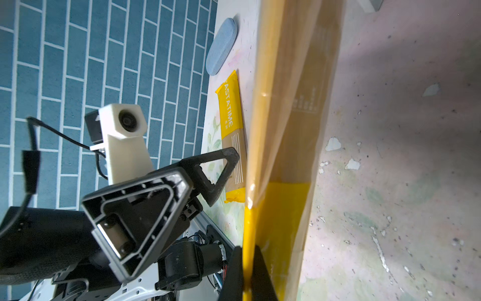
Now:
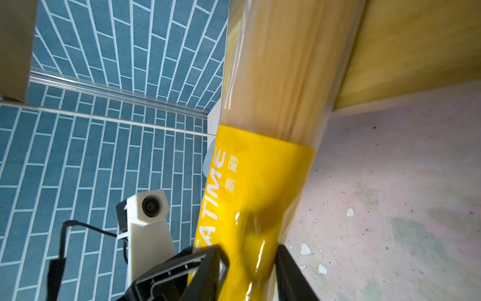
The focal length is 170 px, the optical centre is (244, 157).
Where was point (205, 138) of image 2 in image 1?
[212, 28]
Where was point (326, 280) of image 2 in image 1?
[354, 176]
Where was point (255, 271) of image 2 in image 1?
moved
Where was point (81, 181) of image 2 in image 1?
[45, 32]
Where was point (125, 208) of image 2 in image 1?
moved
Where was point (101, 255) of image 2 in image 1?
[83, 133]
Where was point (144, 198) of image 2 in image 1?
moved
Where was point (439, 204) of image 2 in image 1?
out of view
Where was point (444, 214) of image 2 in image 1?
out of view
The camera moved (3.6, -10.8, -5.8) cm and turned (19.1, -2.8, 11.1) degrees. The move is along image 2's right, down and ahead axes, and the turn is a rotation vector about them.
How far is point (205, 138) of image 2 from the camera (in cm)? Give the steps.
Same point in image 1: (212, 28)
Lens distortion: small, but non-square pixels can throw off triangulation
Estimated depth ≈ 82.2 cm
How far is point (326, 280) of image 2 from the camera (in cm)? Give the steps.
Same point in image 1: (354, 176)
Lens distortion: small, but non-square pixels can throw off triangulation
Estimated depth ≈ 24.9 cm
